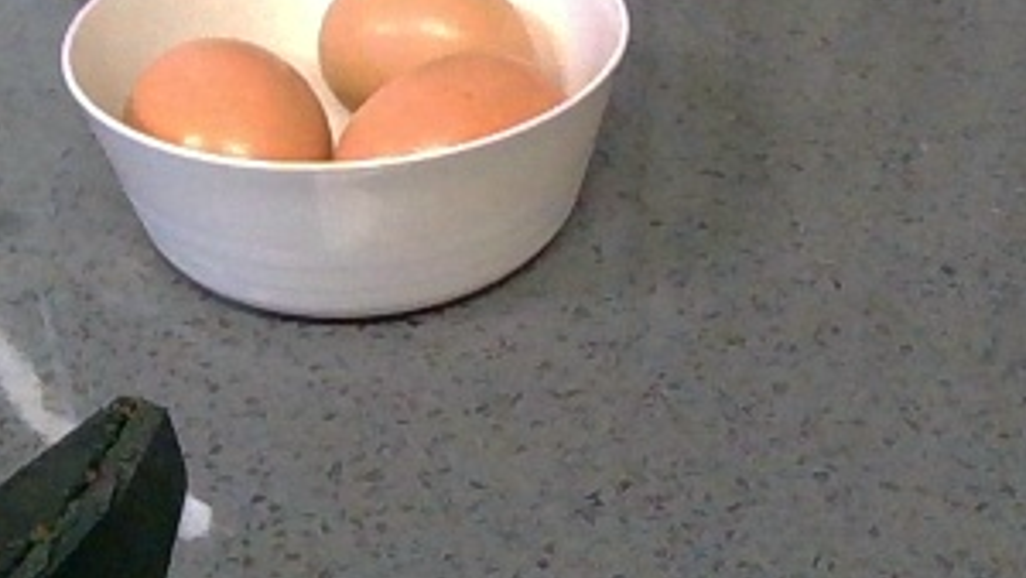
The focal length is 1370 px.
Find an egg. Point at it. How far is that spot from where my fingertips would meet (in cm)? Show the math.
Where the fingertips would meet: at (704, 442), depth: about 10.0 cm
Egg: at (234, 100), depth: about 27.7 cm
Forward = object depth - fingertip depth = 27.7 - 10.0 = 17.7 cm
Right of the fingertips: about -8.2 cm
Down from the fingertips: about -3.0 cm
Straight-line distance = sqrt(forward^2 + right^2 + down^2) = sqrt(17.7^2 + (-8.2)^2 + (-3.0)^2) = 19.7 cm
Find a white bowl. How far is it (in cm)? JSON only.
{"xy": [377, 237], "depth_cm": 25.8}
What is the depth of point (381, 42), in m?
0.310
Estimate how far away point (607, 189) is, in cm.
32.5
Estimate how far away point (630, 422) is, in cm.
25.7
